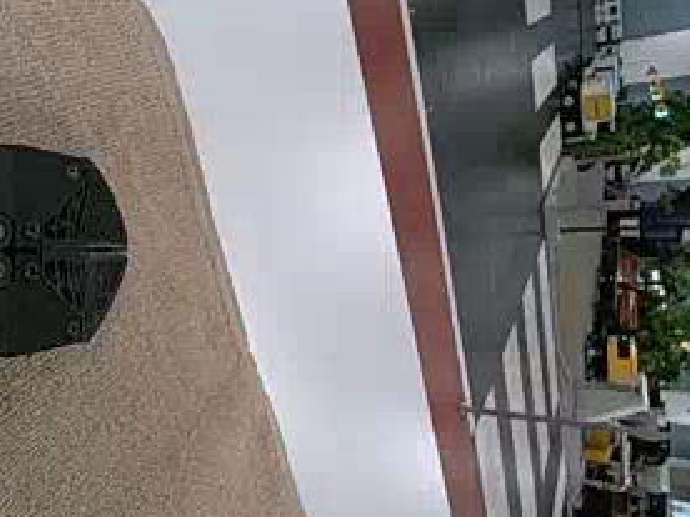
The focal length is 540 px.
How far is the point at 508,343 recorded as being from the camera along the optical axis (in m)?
4.668

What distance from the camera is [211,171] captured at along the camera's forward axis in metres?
0.283

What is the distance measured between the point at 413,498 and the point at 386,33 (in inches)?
100.10

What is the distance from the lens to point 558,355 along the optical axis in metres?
6.893

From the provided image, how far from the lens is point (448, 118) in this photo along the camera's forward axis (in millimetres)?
3466

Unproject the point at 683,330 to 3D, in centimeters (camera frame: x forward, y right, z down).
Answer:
(1010.5, 605.7, 129.7)

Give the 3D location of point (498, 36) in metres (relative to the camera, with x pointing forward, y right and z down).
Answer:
(4.699, 1.312, -1.914)

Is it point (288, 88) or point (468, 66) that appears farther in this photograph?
point (468, 66)

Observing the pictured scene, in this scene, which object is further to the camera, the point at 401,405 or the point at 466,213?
the point at 466,213

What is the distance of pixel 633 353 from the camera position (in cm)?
857.6

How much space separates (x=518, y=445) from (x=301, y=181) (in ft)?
16.728

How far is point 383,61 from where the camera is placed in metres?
2.629

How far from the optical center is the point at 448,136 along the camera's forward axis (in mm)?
3457

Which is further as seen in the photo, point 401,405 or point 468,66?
point 468,66

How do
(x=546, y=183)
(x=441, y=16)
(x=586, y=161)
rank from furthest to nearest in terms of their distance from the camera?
(x=586, y=161) > (x=546, y=183) > (x=441, y=16)

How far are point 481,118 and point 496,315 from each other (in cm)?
154.2

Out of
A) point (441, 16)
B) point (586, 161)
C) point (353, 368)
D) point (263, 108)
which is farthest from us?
point (586, 161)

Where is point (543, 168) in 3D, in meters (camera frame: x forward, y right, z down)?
(6.514, 2.325, -1.064)

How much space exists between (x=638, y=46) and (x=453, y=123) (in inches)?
473.45

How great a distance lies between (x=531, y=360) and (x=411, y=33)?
3.633 metres

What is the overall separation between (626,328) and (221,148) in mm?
11242

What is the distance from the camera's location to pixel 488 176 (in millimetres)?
4295

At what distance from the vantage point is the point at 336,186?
393 mm
